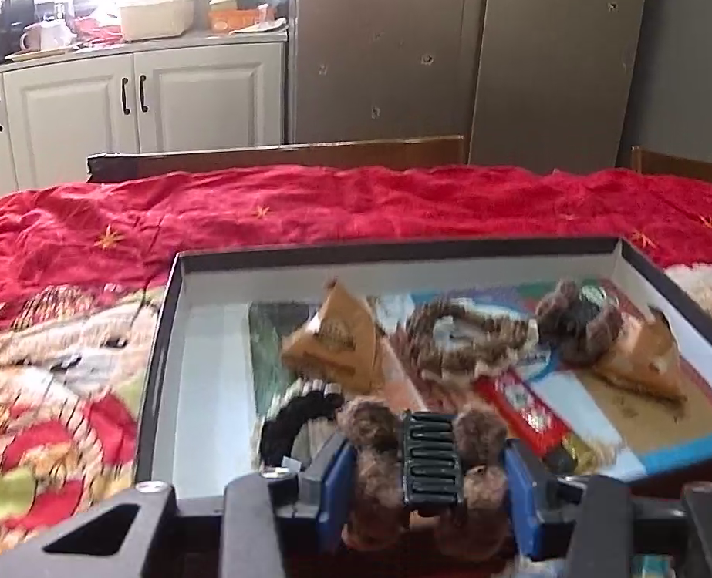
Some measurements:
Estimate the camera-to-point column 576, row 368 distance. Depth: 0.314 m.
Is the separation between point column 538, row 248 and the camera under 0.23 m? no
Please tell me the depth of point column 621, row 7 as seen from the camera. 1.275 m, roughly.
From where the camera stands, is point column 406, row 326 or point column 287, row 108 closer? I'd say point column 406, row 326.
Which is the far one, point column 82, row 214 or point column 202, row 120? Probably point column 202, row 120.
